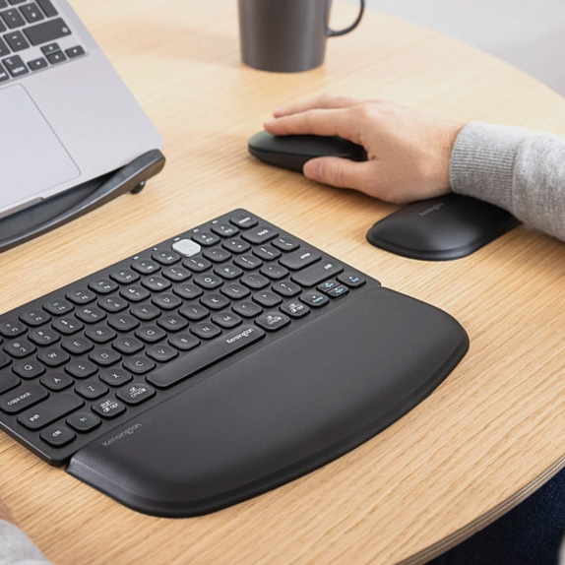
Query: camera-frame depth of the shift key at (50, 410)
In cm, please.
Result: Around 96.6 cm
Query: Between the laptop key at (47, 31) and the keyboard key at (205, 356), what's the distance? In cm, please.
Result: Around 37.7 cm
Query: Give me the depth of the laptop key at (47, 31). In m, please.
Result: Around 1.236 m
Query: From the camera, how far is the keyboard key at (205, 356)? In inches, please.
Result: Around 40.1 in
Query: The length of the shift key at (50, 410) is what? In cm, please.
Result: Around 4.3 cm
